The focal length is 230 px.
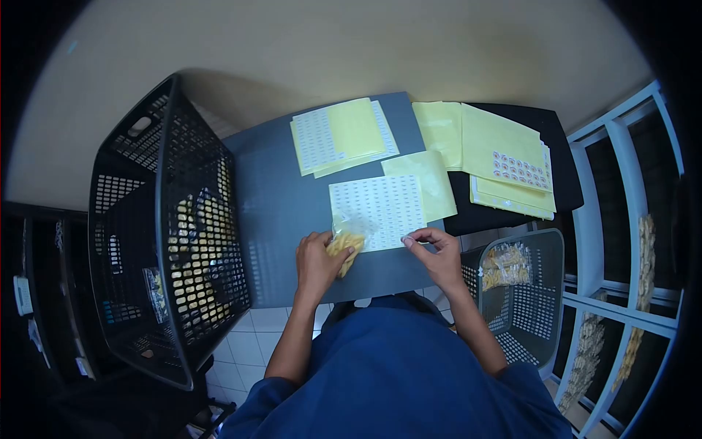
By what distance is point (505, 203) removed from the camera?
19.53 inches

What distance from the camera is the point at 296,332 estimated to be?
0.363m

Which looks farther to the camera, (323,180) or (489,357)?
(323,180)

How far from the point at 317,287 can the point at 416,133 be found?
1.353 feet

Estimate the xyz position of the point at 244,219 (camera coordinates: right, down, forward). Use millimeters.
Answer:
(-261, -34, 534)

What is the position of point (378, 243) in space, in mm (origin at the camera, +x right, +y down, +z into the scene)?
(72, 23, 496)

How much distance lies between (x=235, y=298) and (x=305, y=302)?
181 mm

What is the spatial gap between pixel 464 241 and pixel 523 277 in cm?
59.2

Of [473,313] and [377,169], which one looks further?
[377,169]

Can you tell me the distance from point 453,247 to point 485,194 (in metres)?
0.285

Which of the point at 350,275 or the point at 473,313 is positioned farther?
the point at 350,275

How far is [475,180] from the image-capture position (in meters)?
0.525

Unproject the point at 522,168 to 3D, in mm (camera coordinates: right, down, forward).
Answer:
(529, -192, 500)

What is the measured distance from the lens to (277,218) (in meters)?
0.527

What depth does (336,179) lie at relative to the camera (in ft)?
1.681

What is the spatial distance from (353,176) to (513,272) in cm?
80.9

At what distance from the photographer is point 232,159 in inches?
21.50

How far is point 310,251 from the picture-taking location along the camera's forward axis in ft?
1.309

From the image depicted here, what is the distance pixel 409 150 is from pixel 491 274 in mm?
656

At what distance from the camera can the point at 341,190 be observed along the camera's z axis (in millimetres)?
508

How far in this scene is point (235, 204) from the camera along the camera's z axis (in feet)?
1.756
